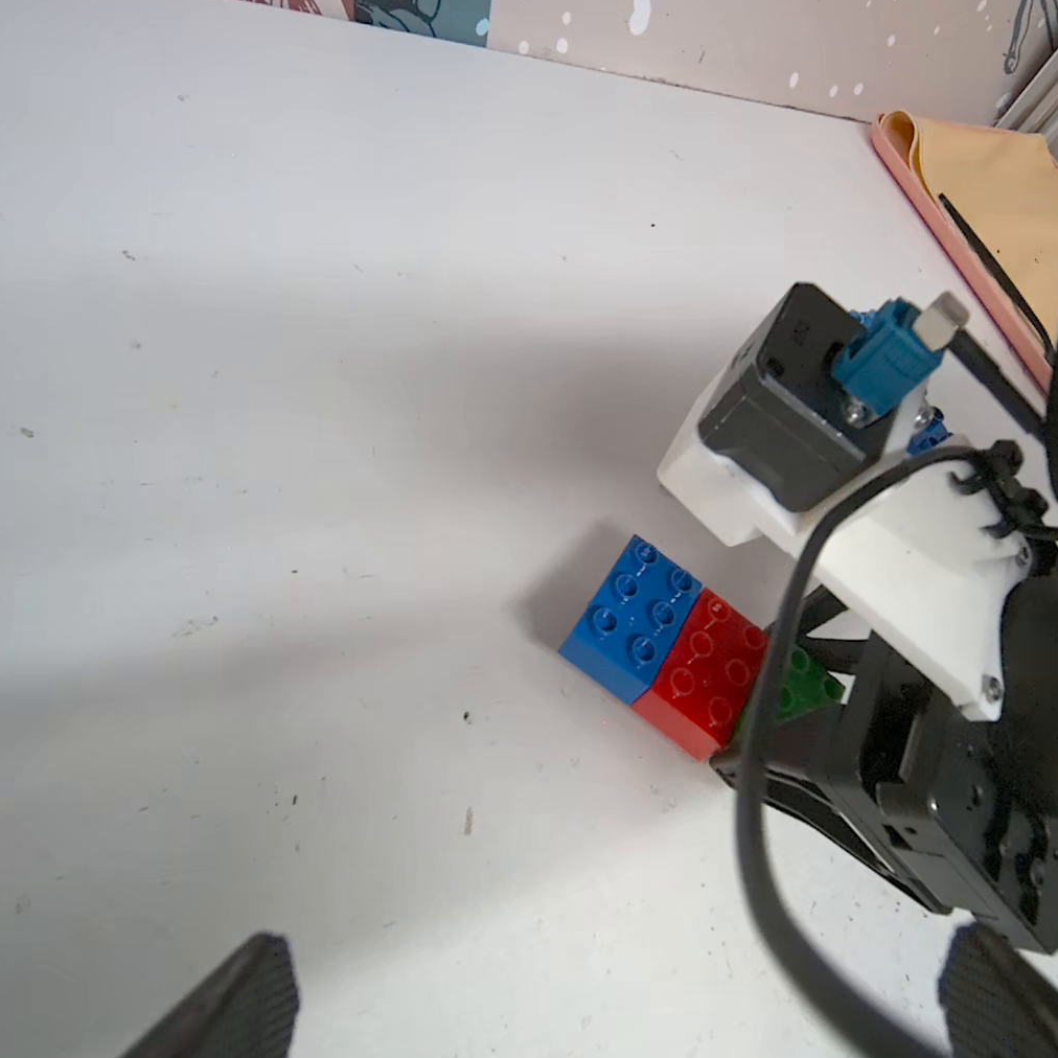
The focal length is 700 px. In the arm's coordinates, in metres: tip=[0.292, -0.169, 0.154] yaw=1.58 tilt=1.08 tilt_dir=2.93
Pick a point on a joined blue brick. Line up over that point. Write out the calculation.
Joined blue brick: at (627, 630)
Going straight down, the gripper lands at: (429, 999)
Error right in the picture ≈ 0.053 m
Error up in the picture ≈ 0.111 m
Picture right, in the arm's axes = (cos(yaw), sin(yaw)) = (cos(1.58), sin(1.58)) = (-0.009, 1.000)
Picture up, in the arm's axes = (-sin(yaw), cos(yaw)) = (-1.000, -0.009)
Move = error right * picture right + error up * picture up = 0.053 * (-0.009, 1.000) + 0.111 * (-1.000, -0.009) = (-0.111, 0.052) m
Target = tip + move = (0.292, -0.169) + (-0.111, 0.052) = (0.181, -0.117) m
Distance to move = sqrt((-0.111)^2 + 0.052^2) = 0.123 m
Lined up already (within 0.02 m)? 0.123 >= 0.02, so no
